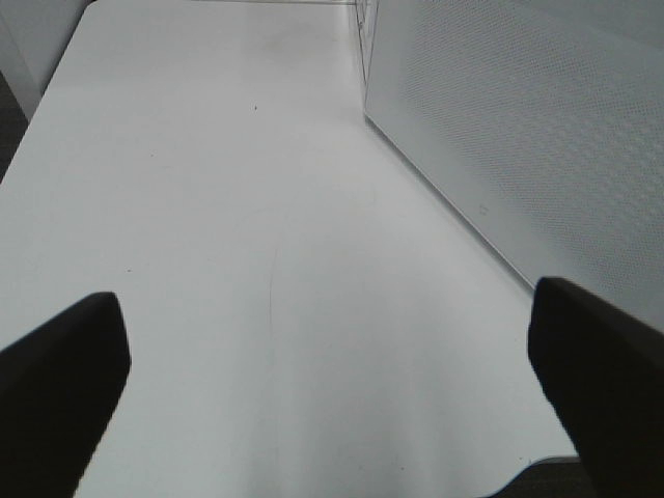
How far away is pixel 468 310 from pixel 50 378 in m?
0.364

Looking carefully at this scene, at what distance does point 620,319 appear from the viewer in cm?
9.8

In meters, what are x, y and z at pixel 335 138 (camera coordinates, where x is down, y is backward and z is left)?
(-0.091, -0.530, -0.006)

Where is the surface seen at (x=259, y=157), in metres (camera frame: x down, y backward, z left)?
(-0.068, -0.507, 0.070)

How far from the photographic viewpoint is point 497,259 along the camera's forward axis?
1.464ft

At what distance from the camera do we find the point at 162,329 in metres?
0.389

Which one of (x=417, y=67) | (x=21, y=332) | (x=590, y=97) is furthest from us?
(x=417, y=67)

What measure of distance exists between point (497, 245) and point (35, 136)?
448mm

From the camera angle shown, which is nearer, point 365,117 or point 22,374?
point 22,374

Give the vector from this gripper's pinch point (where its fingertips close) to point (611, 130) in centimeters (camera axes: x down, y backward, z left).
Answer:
(-8.6, -17.1, -15.9)

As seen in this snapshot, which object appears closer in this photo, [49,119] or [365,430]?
[365,430]

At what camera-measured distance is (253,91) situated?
0.568m

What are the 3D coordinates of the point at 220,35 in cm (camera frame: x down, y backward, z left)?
(-23.3, -63.0, 13.4)

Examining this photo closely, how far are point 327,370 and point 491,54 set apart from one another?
250 mm

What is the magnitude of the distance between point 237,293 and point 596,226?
0.863 feet

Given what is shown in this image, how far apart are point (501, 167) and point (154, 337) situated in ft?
0.947

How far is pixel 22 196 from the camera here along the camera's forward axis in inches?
18.08

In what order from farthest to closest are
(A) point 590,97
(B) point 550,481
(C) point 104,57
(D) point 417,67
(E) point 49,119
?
(C) point 104,57, (E) point 49,119, (D) point 417,67, (B) point 550,481, (A) point 590,97

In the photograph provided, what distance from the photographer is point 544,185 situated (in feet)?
1.156

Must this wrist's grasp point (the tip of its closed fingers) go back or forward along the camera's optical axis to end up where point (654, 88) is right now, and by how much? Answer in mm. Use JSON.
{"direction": "forward", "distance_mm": 141}

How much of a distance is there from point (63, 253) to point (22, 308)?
0.175 feet

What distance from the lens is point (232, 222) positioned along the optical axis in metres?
0.455

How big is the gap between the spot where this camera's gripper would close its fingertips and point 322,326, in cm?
28.1

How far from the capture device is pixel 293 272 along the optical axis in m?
0.427

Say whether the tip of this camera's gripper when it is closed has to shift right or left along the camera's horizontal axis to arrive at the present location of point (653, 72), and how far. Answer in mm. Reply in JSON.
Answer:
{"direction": "right", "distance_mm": 162}

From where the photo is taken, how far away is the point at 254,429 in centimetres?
34.9
